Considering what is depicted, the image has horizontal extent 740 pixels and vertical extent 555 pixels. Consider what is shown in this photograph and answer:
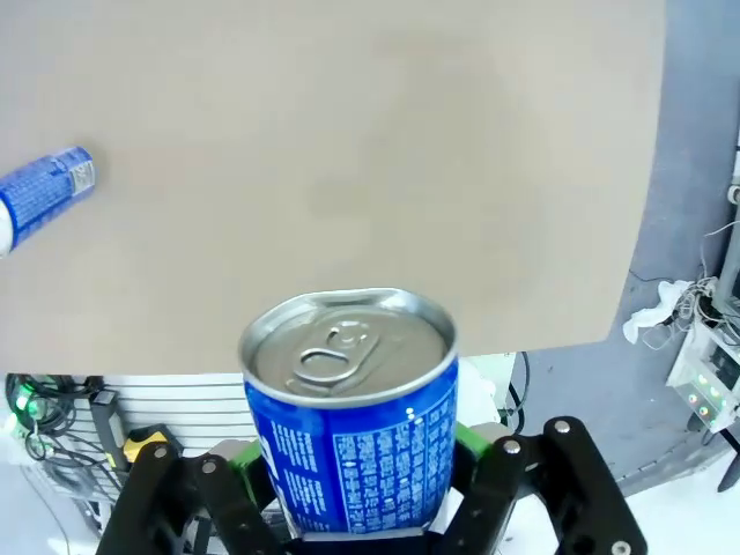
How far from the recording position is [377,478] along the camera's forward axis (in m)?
0.08

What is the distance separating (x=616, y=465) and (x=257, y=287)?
9.655 feet

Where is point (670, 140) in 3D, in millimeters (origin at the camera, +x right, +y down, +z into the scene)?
(1234, -610, 1311)

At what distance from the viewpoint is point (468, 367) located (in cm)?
60.1

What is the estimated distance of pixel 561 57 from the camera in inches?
11.99

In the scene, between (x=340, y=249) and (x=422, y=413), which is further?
(x=340, y=249)

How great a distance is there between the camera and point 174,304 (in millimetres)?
381

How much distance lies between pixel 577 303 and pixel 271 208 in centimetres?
34.9

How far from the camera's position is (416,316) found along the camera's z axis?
0.10m

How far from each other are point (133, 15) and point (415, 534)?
1.262 ft

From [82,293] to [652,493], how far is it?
12.264 feet

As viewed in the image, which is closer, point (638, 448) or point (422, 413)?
point (422, 413)

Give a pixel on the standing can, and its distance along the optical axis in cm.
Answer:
(45,192), 23.3 cm

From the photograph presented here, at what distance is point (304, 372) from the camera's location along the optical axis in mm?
84

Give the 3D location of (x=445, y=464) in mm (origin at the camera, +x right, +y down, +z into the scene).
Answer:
(19, 43, 94)

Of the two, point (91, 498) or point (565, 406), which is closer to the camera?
point (91, 498)

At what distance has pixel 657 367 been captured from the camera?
1893 millimetres

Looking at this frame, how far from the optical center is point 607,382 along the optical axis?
1.87 m
